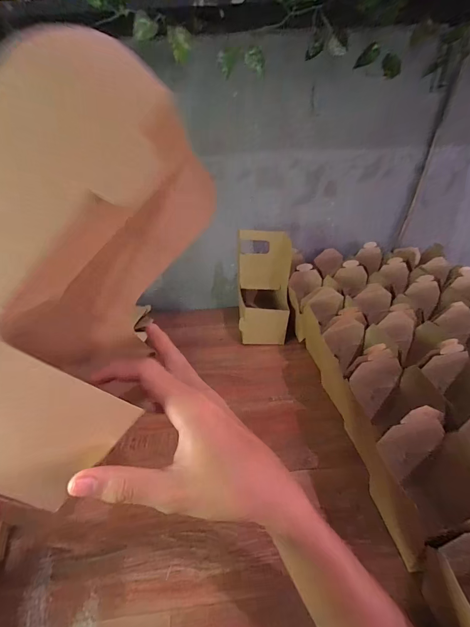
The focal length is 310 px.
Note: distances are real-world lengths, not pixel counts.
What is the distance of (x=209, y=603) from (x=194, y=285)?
0.595 m

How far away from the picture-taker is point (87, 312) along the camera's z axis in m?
0.245

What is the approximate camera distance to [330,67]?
0.568 m

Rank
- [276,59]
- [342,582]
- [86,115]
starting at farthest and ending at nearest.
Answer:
[276,59] > [342,582] > [86,115]

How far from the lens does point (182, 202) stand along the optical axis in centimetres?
23.0

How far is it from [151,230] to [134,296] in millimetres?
55

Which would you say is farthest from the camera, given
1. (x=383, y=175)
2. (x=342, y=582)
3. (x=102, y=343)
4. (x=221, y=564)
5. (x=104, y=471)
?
(x=383, y=175)

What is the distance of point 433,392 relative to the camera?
39.3 centimetres

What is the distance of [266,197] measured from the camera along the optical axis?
71.5cm

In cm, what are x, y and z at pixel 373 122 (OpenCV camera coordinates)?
(28.9, -39.8, 64.1)

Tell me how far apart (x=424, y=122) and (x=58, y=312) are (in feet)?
2.592

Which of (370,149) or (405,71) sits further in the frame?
(370,149)

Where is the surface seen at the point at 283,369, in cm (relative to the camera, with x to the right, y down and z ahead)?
(9.7, 11.2, 62.0)

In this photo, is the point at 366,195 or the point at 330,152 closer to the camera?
the point at 330,152

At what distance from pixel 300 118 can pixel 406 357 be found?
51.6 cm

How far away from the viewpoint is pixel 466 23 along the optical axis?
500 millimetres

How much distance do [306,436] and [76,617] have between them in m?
0.343

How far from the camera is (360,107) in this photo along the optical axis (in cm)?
61.9

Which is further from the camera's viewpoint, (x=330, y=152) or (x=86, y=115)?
(x=330, y=152)

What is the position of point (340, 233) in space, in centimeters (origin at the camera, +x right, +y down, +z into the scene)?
(26.6, -20.2, 78.0)

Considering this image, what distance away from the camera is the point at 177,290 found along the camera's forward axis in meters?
0.766

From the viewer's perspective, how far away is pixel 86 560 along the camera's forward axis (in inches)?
14.06

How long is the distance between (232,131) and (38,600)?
762mm
